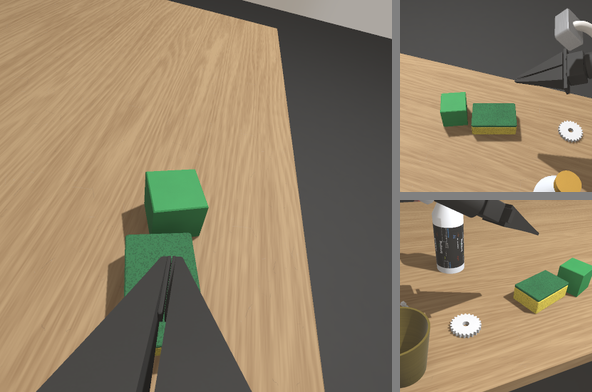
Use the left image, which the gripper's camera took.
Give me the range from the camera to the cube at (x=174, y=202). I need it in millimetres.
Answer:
269 mm
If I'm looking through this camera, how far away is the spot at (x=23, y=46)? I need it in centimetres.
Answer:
53.9 cm
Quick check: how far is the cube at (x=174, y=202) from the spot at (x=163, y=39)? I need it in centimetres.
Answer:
59.4 cm
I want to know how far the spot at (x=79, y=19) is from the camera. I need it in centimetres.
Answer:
68.2 cm
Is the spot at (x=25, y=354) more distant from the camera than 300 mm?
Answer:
no
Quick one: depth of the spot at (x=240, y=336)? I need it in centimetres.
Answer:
25.0 cm
